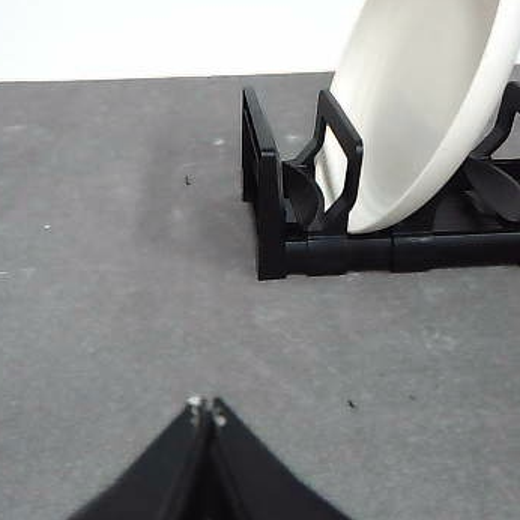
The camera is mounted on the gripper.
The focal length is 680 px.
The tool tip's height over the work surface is 117 mm.
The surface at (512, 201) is 23 mm above the work surface.
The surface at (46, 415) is 0 mm above the work surface.
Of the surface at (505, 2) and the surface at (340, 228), the surface at (505, 2) is higher.
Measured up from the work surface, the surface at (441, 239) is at 17 mm.
